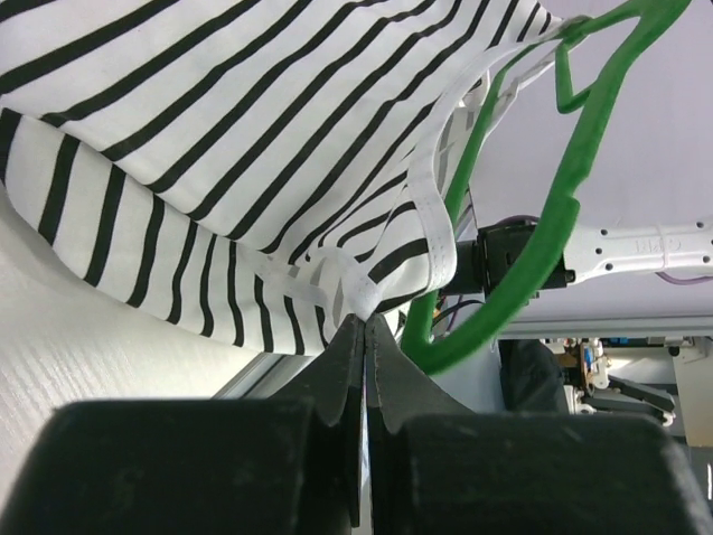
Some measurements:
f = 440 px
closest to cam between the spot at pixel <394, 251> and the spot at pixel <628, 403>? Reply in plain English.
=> The spot at pixel <394, 251> is in front.
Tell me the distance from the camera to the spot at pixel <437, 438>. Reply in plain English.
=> 3.2 centimeters or so.
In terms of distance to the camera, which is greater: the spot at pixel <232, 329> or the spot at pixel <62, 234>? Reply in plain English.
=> It's the spot at pixel <232, 329>.
